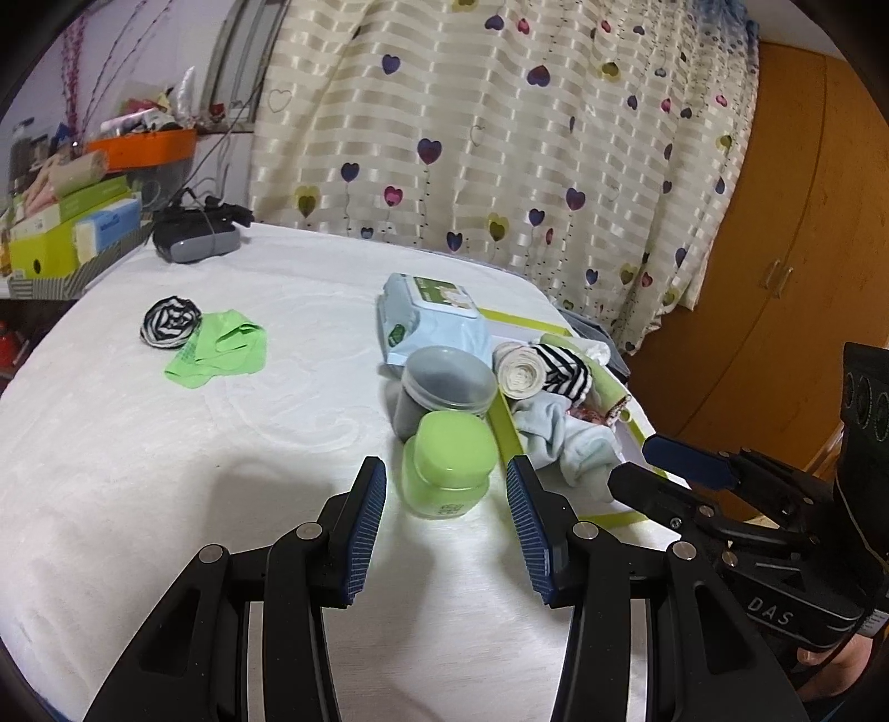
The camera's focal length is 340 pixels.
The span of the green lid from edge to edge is 5 centimetres.
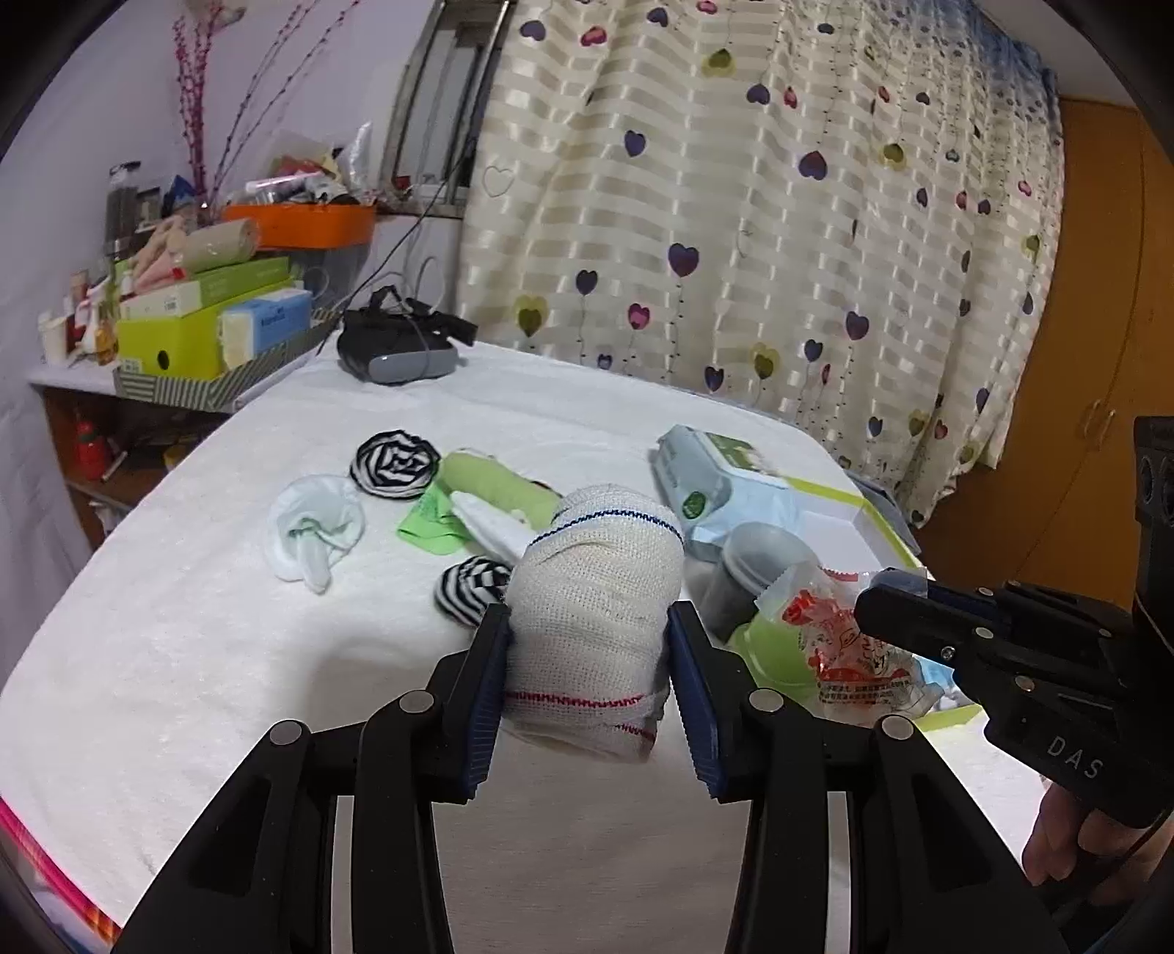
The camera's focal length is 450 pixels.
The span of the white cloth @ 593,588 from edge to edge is 4 centimetres.
